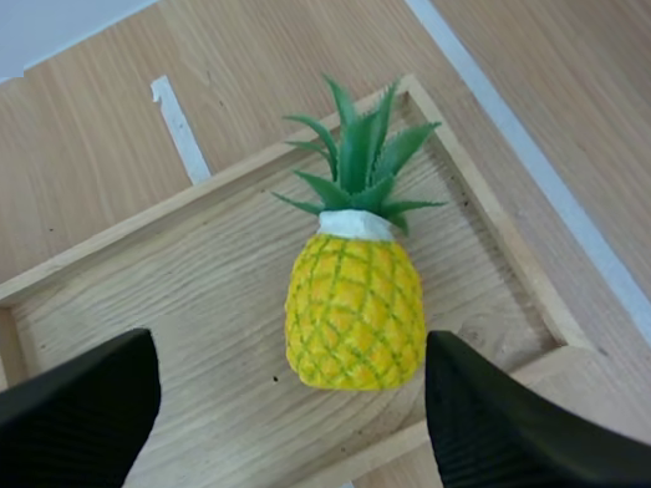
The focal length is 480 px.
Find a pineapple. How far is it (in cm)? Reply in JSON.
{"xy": [355, 328], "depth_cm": 18.0}
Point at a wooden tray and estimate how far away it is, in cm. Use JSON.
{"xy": [249, 441], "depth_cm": 22.7}
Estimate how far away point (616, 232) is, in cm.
23.9
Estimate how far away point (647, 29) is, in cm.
26.7
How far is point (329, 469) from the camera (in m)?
0.207
